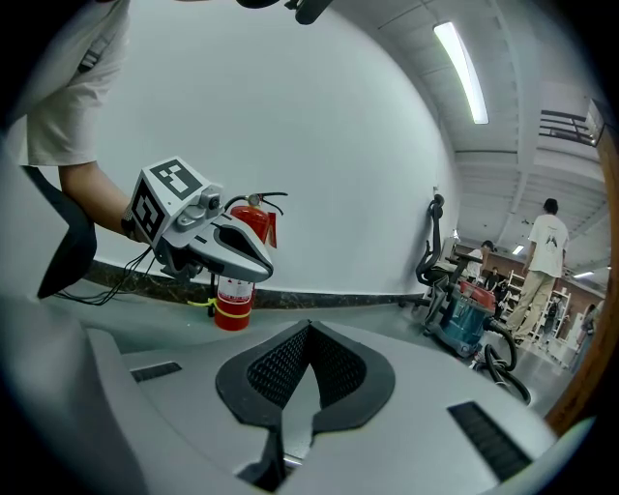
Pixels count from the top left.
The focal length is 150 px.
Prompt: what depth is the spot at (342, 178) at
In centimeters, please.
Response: 68.6 cm.

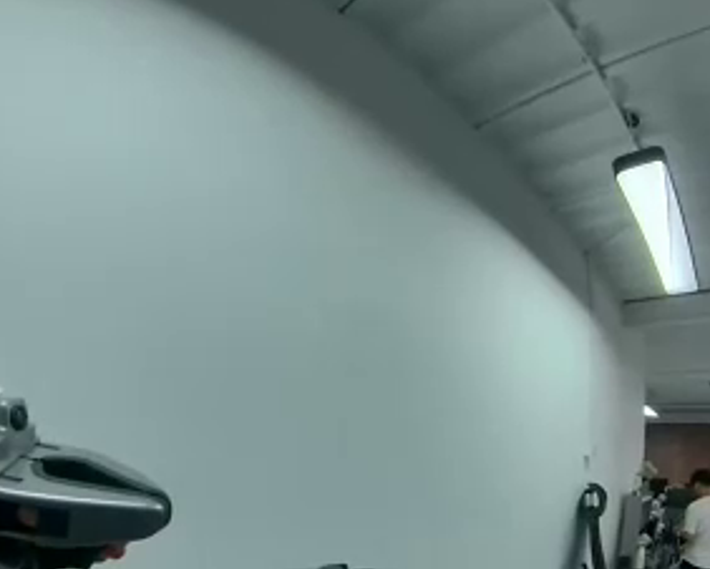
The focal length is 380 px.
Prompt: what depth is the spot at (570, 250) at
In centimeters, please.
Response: 218.6 cm.

